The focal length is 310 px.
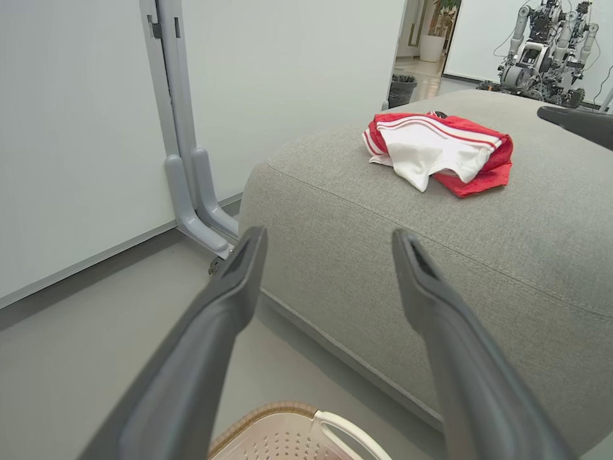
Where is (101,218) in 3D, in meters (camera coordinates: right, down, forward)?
(-0.402, -0.024, 0.622)

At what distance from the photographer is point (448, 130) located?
39.0 cm

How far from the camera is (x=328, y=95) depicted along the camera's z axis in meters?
1.03

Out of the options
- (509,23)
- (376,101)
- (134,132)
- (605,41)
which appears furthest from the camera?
(509,23)

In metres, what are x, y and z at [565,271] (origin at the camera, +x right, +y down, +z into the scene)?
(0.254, 0.041, 0.290)

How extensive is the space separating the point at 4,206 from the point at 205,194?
0.37 metres

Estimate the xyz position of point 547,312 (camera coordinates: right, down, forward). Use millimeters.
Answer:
(227, 78, 281)

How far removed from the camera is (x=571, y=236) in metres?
0.32

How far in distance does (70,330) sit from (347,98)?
41.23 inches

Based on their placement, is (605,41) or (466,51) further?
(466,51)

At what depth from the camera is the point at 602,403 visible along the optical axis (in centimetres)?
27.2

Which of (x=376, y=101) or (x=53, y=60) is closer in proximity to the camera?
(x=53, y=60)

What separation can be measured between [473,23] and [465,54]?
0.30m

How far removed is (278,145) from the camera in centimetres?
94.0

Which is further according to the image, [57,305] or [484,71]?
[484,71]

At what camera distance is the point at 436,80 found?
341.9 cm

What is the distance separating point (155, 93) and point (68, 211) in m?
0.27

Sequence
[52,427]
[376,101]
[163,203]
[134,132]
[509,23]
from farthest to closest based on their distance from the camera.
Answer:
[509,23] → [376,101] → [163,203] → [134,132] → [52,427]

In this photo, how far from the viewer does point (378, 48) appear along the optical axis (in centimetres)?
115.9

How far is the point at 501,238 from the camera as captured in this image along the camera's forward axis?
32.0cm

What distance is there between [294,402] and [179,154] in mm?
569

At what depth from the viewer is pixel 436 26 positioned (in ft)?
12.75

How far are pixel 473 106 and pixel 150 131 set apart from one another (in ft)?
2.44
